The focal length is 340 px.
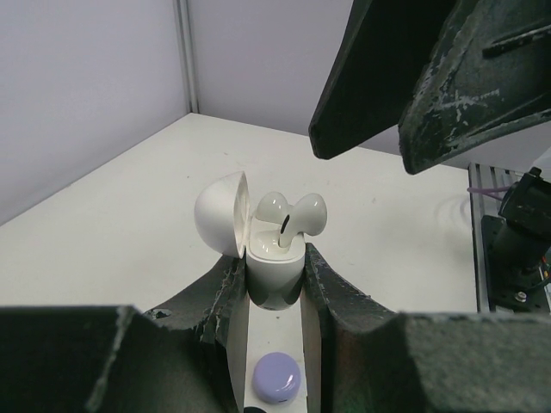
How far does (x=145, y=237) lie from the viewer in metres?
0.520

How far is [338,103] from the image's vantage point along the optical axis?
0.123m

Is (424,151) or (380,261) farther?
(380,261)

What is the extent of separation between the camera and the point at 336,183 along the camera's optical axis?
2.172 ft

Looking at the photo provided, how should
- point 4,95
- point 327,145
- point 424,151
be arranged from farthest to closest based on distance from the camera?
point 4,95 > point 327,145 > point 424,151

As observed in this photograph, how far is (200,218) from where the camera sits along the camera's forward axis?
0.373 feet

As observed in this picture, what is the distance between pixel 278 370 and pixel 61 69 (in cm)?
60.4

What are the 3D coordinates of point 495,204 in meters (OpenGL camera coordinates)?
(0.411, 0.010, -0.625)

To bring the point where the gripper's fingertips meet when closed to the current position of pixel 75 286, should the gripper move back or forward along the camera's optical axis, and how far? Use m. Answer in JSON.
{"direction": "forward", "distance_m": 0.291}

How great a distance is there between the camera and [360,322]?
0.221 feet

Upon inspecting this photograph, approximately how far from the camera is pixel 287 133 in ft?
2.735

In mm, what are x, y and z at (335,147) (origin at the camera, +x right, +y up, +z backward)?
(22, 23, -127)

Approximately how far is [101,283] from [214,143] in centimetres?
42.6

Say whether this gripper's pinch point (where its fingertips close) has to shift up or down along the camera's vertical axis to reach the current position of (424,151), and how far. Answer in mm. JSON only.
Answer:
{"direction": "up", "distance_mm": 33}

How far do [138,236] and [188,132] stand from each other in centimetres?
37.8

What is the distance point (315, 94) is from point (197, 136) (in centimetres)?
29.9

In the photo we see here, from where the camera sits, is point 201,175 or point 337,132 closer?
point 337,132

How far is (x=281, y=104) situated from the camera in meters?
0.855

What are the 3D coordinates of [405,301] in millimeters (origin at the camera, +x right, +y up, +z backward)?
(170, -121, -443)

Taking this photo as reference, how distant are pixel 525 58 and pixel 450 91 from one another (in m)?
0.030

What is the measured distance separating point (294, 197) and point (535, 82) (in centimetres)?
52.2

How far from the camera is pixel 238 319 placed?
0.101m

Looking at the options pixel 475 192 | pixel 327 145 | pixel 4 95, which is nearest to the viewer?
pixel 327 145

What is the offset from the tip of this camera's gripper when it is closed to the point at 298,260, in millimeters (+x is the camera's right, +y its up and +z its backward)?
(7, 1, 35)

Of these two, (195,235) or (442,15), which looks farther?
(195,235)

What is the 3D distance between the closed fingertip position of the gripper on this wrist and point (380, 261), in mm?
388

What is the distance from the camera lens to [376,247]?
1.716ft
